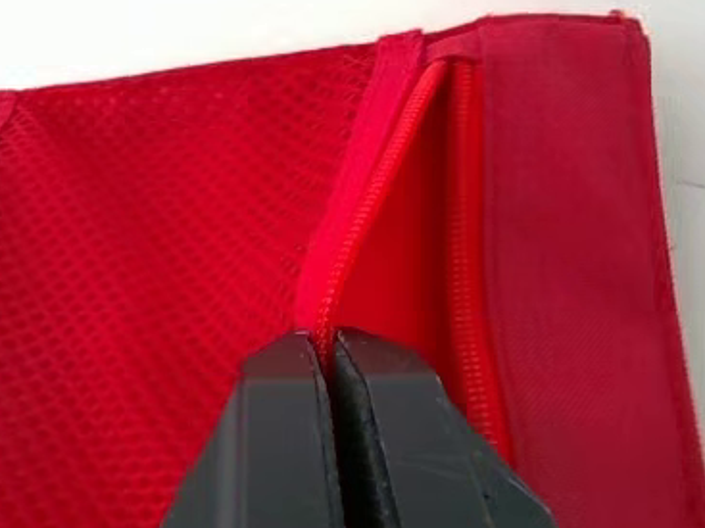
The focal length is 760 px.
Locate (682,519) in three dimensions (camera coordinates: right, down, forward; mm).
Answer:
(47, 37, 114)

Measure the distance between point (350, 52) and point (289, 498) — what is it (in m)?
0.13

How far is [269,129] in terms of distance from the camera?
0.550 ft

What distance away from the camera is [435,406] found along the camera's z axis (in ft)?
0.24

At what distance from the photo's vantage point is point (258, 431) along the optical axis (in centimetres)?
6.9

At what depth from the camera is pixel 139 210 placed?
0.540 ft

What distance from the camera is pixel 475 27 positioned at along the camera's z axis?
0.504 feet

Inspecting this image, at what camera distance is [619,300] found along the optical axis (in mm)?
129

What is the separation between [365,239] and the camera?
4.90 inches

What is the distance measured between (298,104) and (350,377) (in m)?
0.10

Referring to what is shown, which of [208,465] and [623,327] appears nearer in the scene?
[208,465]

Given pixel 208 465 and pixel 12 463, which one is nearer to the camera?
pixel 208 465

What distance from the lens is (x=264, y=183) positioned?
0.527ft

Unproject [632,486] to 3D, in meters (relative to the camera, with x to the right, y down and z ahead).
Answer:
(0.040, 0.032, 0.115)

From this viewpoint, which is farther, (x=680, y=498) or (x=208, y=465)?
(x=680, y=498)

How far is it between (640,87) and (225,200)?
8.4cm

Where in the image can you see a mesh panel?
(118, 319)
